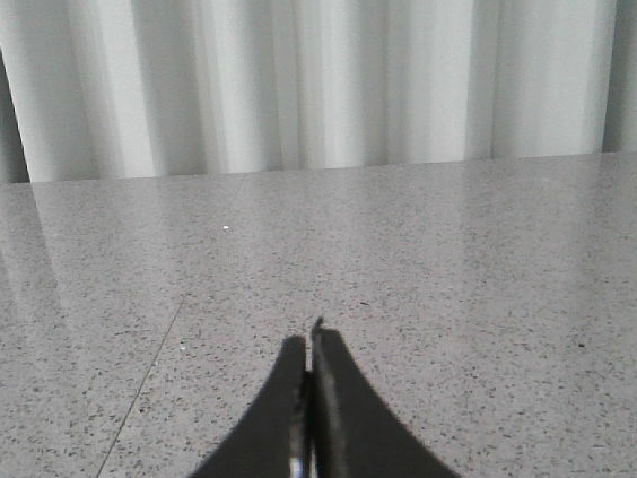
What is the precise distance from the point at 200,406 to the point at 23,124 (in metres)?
0.560

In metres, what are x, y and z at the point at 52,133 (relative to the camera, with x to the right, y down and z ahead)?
(-0.337, -0.133, 0.696)

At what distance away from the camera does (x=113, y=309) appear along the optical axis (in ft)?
1.229

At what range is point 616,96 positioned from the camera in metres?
0.706

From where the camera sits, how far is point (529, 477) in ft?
0.751

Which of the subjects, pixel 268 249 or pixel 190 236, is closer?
pixel 268 249

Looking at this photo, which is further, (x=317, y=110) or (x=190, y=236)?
(x=317, y=110)

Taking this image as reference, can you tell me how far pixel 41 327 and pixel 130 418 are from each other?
0.127 metres

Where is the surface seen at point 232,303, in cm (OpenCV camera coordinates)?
(-5.8, 4.3, 37.4)

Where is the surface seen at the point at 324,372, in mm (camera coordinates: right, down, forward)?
(1, 22, 95)

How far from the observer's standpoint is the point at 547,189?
1.893 feet

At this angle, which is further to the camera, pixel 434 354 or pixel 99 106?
pixel 99 106

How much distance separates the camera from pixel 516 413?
0.265 m

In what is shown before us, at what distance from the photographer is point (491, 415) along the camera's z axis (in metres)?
0.264

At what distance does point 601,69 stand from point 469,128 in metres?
0.164

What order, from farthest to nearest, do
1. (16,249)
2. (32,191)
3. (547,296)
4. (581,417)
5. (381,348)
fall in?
(32,191), (16,249), (547,296), (381,348), (581,417)

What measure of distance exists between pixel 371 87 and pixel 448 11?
0.120m

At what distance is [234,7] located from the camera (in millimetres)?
628

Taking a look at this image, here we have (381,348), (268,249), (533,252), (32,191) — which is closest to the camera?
(381,348)

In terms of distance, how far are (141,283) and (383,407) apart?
355 millimetres

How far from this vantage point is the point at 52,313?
1.226 feet

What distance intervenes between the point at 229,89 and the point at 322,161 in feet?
0.474

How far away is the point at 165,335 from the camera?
0.341 m
